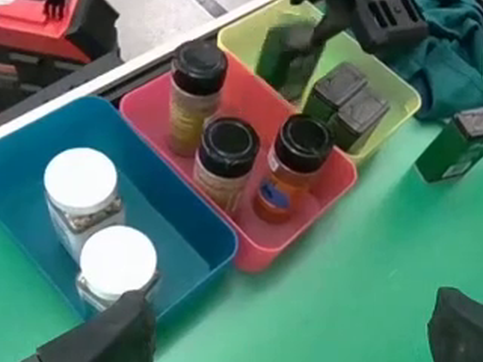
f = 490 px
With depth held fixed, what translation aligns the gripper with the pink bin at x=151, y=106? The sideways and vertical offset from the gripper's axis to the pink bin at x=151, y=106 is 3.9 inches left and 0.4 inches up.
Camera view: the blue bin at x=15, y=181 left or right of the gripper? Horizontally, the blue bin at x=15, y=181 is offset from the gripper to the left.
Question for the scene: gripper goes 8.7 inches ahead in its facing direction — is the pink bin at x=151, y=106 still beyond it? Yes.
how far till the fingertips are even with the blue bin at x=15, y=181 The gripper's remaining advance to be level with the blue bin at x=15, y=181 is 12.1 inches.
